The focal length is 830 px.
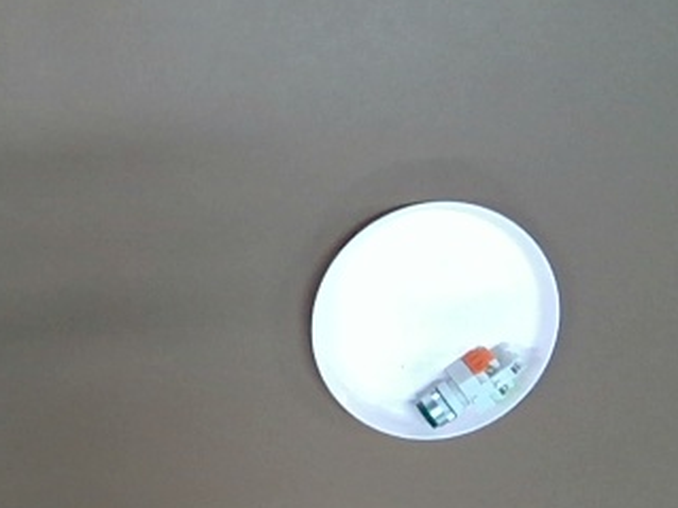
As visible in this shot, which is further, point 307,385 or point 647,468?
point 647,468

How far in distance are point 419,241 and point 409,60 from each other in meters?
0.128

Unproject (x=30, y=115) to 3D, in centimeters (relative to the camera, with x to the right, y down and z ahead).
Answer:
(-21.7, -9.8, 56.4)

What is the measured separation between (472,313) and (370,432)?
0.403 feet

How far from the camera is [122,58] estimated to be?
56.6cm

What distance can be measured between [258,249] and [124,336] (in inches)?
4.79

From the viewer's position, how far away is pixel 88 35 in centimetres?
56.0

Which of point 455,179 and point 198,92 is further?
point 455,179

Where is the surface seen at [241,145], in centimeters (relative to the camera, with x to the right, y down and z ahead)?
(-7.1, -7.7, 59.3)

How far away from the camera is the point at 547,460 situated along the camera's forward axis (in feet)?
2.251

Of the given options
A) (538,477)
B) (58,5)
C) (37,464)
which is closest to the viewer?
(58,5)

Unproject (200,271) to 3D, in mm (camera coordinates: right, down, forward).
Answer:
(-104, 13, 608)

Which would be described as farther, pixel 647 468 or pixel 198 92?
pixel 647 468

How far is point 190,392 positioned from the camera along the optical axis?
2.053ft

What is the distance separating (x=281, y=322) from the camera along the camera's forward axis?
62.6cm

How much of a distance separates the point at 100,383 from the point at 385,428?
223 mm

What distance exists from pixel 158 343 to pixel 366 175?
0.654ft

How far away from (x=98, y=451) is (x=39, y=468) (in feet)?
0.166

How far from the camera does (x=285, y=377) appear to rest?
2.085 feet

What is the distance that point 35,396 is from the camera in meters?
0.607

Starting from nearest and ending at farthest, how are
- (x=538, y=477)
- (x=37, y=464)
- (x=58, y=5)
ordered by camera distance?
(x=58, y=5) < (x=37, y=464) < (x=538, y=477)

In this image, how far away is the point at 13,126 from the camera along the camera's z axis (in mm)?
563

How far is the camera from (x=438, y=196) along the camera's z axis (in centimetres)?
62.4
